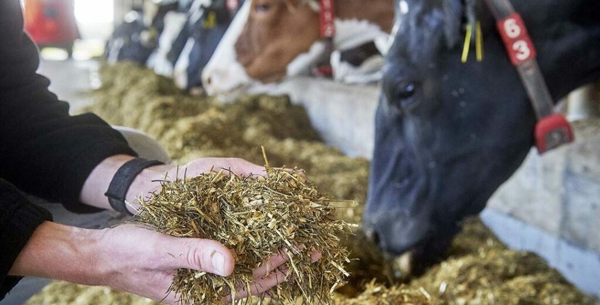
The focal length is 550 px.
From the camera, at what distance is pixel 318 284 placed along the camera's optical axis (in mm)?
1062

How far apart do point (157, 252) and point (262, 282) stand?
0.69 feet

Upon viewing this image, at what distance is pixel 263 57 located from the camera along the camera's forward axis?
4090 millimetres

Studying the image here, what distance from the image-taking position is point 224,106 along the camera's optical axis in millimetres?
5105

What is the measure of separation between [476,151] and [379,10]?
220cm

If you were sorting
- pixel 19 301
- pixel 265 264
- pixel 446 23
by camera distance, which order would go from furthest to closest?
pixel 446 23 > pixel 19 301 > pixel 265 264

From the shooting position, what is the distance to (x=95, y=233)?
41.3 inches

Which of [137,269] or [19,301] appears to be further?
[19,301]

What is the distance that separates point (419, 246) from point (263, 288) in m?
1.19

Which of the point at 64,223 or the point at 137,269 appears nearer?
the point at 137,269

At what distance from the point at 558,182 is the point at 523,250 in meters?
0.32

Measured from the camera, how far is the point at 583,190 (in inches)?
85.7

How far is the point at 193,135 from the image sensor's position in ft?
11.3

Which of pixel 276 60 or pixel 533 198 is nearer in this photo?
pixel 533 198

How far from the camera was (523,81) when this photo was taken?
193 cm

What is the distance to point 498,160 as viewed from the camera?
6.61ft

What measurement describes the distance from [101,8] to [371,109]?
20.7 metres

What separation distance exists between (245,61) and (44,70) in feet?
22.0

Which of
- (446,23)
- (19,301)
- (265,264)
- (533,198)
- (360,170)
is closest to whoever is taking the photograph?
(265,264)

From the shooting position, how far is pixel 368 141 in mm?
3893

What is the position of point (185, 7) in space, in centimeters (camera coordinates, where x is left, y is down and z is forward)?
(227, -288, 1095)

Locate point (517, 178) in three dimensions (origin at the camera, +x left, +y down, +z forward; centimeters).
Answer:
(-102, 12, 257)

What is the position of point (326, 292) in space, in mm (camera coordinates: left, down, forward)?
(-52, 274, 1080)
